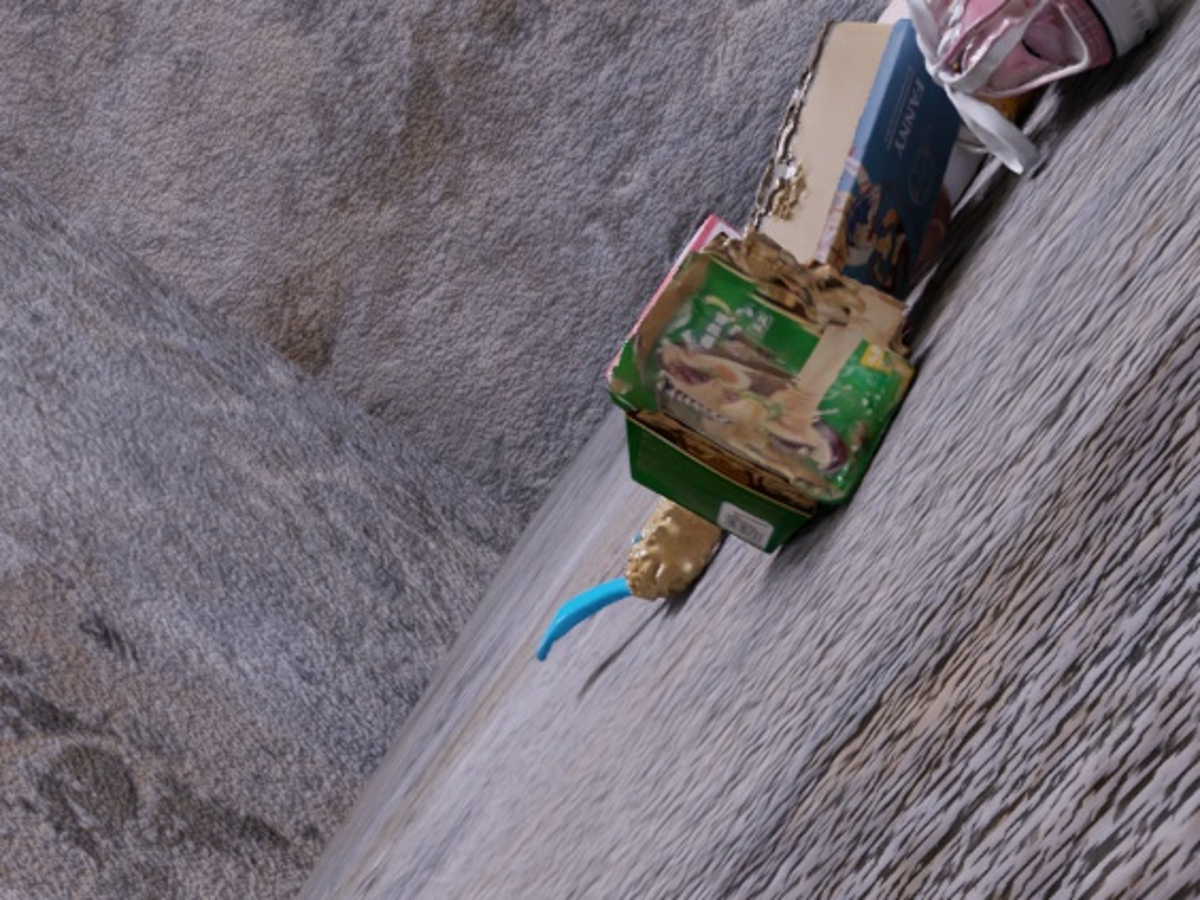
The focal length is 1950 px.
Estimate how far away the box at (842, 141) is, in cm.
100.2
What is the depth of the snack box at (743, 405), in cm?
90.2
